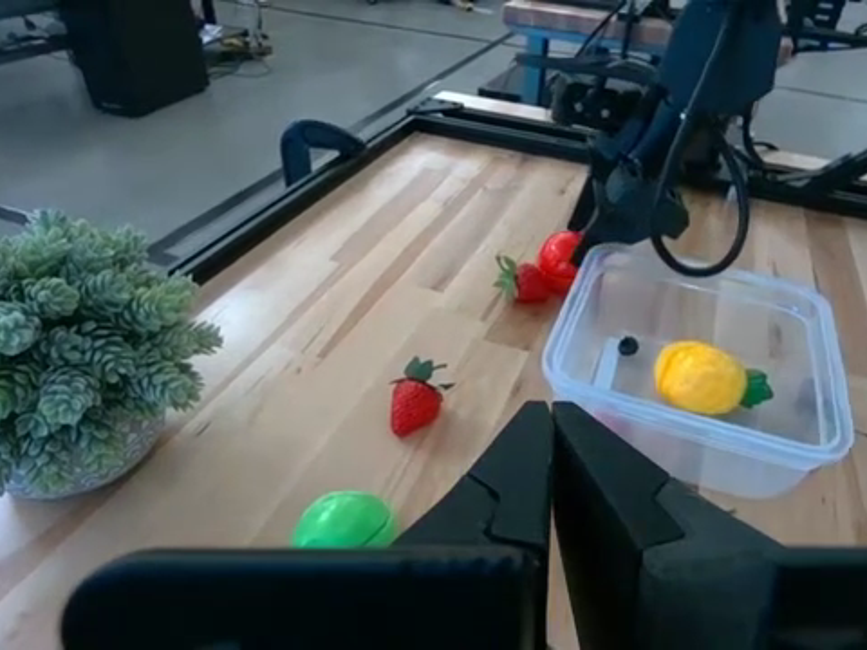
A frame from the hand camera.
[request] Which is closer to the gripper's fingertips, the red tomato located at (560, 244) or the strawberry located at (416, 405)?
[reply] The strawberry.
[request] are the fingers sitting to the right of the yellow fruit located at (705, 381)?
[reply] No.
[request] Horizontal direction for moving the strawberry located at (416, 405) to the bushy grey-green plant? (left/right)
[reply] Left.
[request] When the yellow fruit located at (705, 381) is the comparison point, does the bushy grey-green plant sit closer to the camera or farther from it?
[reply] Closer.
